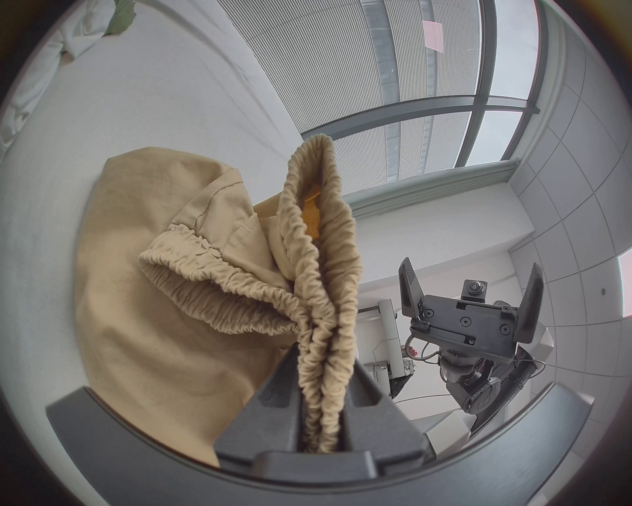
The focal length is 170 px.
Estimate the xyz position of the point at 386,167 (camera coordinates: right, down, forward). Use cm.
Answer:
(66.6, -80.4, 142.0)

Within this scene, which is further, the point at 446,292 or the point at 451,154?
the point at 446,292

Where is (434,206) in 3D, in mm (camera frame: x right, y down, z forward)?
(1393, -555, 1706)

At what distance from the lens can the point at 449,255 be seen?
5.184 ft

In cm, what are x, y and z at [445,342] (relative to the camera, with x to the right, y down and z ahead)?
(12.3, 8.4, 12.5)

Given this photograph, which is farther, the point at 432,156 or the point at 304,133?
the point at 432,156

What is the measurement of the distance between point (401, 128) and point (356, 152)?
41.5 cm

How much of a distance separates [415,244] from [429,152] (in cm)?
95.1

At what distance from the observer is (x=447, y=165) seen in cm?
139.0

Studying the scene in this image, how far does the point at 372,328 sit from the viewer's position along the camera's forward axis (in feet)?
7.334

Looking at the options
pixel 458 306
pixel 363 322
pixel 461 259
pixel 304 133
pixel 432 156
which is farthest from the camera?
pixel 363 322

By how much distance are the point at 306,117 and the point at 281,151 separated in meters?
0.790

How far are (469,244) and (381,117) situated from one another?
5.404 ft

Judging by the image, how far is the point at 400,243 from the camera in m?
1.747

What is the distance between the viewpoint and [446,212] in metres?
1.653

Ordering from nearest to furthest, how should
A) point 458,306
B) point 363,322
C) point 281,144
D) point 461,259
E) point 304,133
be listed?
point 458,306, point 281,144, point 304,133, point 461,259, point 363,322

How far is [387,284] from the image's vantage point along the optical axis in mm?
2002

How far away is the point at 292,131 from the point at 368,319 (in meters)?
2.342

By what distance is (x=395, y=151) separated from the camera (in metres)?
1.259

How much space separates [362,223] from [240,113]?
175.1 cm

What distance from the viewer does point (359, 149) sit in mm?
1228

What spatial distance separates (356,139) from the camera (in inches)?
44.76

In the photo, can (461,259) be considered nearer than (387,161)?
No
